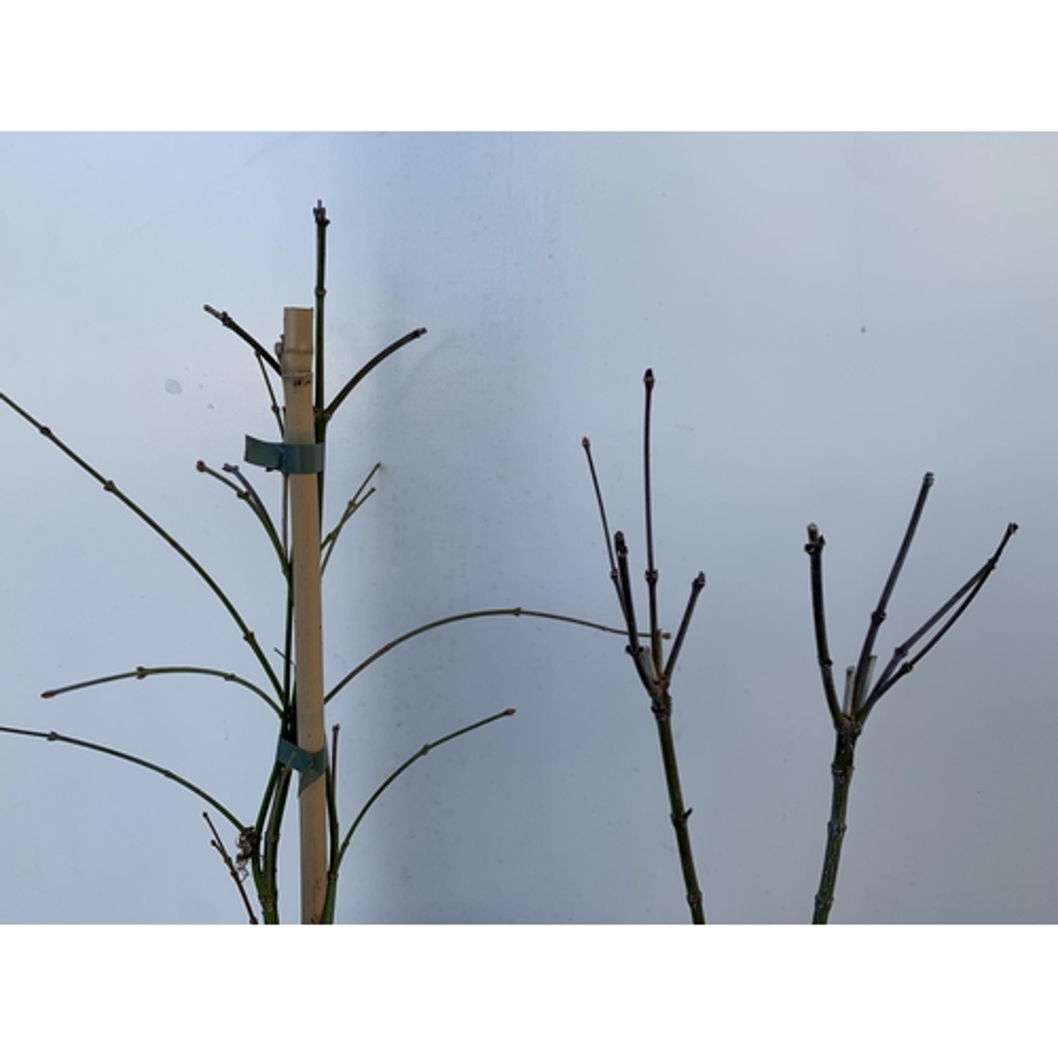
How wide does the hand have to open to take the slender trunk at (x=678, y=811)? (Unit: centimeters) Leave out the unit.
0.8
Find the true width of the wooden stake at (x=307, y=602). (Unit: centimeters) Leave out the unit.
1.3
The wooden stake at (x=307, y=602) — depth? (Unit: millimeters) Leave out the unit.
726
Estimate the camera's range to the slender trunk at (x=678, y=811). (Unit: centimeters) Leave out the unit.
69.5
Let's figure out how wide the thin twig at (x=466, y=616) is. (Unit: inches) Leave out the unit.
0.1
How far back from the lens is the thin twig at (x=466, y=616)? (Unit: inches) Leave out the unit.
28.9
